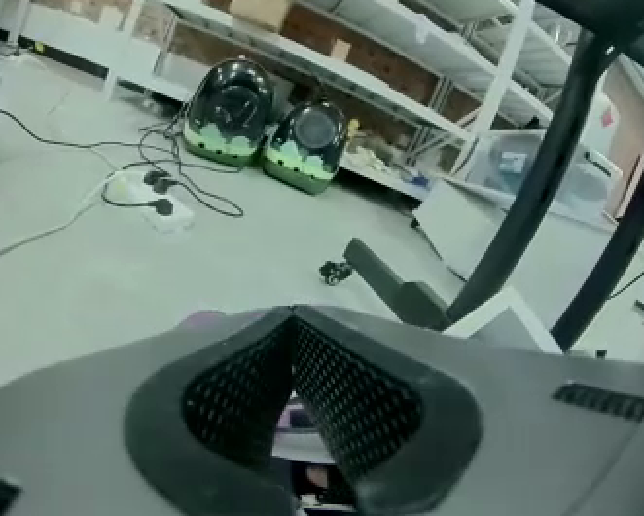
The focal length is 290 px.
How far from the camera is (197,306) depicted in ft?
1.492

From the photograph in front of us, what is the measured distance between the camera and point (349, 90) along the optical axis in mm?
1833

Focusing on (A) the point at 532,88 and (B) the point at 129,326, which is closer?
(B) the point at 129,326

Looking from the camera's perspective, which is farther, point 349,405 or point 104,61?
point 104,61

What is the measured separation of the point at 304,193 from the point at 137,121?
32.55 inches

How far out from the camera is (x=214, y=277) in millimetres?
533

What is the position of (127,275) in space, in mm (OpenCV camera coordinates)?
(-303, 43, 417)

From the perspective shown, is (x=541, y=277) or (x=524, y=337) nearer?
(x=524, y=337)

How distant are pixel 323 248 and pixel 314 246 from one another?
0.033 metres

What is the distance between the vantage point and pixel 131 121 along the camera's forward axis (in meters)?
0.996

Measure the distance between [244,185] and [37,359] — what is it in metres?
0.856

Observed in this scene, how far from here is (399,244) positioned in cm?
123.6

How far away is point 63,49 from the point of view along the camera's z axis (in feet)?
4.151

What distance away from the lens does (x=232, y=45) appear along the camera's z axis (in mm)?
1550

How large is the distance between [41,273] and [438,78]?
2.521 m

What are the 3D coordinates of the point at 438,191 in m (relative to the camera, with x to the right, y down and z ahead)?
(0.595, -0.310, 1.430)

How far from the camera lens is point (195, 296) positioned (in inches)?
18.44

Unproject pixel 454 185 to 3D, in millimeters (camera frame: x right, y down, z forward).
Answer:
(652, -322, 1364)

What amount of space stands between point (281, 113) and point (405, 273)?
96.5 cm

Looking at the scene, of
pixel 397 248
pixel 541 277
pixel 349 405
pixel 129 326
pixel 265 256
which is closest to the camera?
pixel 349 405

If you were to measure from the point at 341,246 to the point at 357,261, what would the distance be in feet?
0.944

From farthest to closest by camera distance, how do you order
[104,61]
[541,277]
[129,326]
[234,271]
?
1. [104,61]
2. [541,277]
3. [234,271]
4. [129,326]

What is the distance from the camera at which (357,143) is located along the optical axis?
178.6 cm
